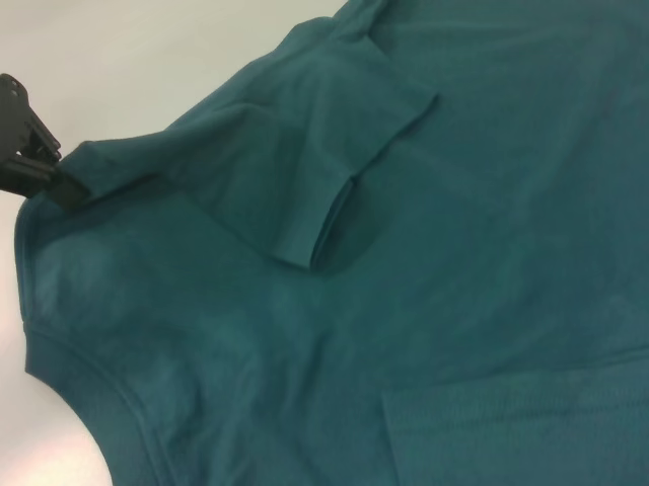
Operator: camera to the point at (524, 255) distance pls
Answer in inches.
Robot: 13.4 inches
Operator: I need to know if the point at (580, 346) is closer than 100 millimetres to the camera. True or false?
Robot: false
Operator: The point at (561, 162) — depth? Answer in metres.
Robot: 0.376 metres
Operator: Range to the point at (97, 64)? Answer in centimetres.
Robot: 51.1 centimetres
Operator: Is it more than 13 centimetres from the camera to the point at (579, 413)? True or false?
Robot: true
